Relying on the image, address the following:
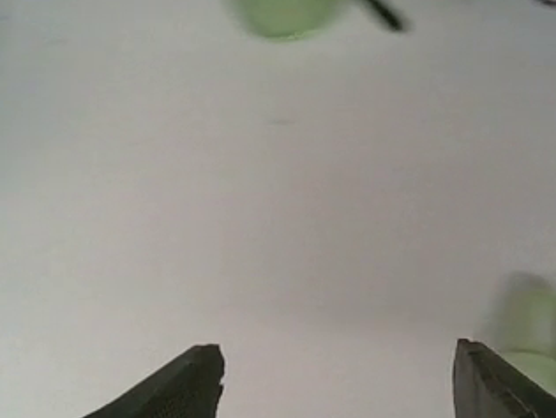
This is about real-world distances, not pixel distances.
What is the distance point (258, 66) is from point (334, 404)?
0.186 meters

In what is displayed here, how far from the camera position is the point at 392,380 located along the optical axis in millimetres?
305

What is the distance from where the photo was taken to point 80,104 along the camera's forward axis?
38.7 centimetres

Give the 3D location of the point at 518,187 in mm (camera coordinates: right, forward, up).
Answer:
(119, 338, 11)

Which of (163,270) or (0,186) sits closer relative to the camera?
(163,270)

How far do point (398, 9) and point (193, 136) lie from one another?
13.3cm

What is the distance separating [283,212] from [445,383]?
0.375 ft

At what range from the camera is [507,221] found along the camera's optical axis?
1.086 ft

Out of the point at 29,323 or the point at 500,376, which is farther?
the point at 29,323

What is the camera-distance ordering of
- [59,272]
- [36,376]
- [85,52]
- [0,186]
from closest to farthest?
[36,376] < [59,272] < [0,186] < [85,52]

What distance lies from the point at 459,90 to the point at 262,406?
7.52 inches

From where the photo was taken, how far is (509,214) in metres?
0.332

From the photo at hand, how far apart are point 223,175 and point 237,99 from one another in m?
0.045

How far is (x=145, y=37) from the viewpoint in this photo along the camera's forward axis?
1.317 feet

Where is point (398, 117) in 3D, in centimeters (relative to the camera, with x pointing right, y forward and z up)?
(6.3, 36.2, 4.7)

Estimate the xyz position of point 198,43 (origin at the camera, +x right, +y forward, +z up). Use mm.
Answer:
(-43, 396, 90)

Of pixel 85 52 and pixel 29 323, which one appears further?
pixel 85 52

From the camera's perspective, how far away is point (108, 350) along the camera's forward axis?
1.073ft

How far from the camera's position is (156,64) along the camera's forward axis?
393 mm

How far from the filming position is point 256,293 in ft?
1.083

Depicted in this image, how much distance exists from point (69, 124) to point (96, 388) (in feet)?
0.472

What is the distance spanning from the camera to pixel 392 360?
30.8 centimetres

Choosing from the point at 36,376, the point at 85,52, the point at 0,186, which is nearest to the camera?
the point at 36,376
